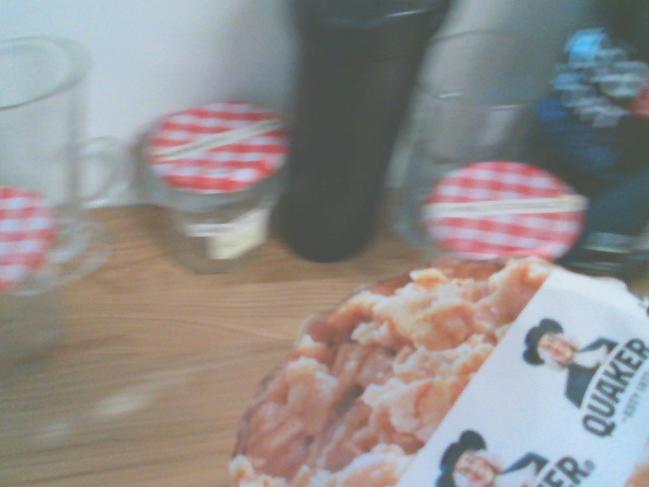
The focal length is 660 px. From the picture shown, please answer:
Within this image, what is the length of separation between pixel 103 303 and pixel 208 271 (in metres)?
0.075

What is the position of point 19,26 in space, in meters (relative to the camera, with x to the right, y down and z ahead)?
(-0.209, -0.149, 0.455)

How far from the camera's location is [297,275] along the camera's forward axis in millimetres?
483

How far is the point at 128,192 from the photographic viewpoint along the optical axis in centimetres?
53.2

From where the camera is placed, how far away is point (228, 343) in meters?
0.444

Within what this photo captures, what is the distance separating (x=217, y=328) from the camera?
45.2 centimetres

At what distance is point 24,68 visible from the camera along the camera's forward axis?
45.9 cm

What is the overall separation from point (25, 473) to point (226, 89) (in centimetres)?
29.6

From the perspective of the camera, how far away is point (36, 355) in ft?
1.405

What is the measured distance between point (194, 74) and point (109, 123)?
0.080 metres

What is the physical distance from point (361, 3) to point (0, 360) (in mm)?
305

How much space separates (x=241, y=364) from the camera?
17.08 inches

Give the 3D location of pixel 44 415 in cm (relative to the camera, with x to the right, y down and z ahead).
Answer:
(-17.1, 10.5, 40.9)

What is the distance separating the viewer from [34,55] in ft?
1.510

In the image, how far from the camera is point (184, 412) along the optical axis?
0.411 m

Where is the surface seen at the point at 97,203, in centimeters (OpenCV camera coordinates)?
(-18.1, -3.2, 52.8)

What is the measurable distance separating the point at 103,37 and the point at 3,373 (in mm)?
236

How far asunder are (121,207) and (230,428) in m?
0.217
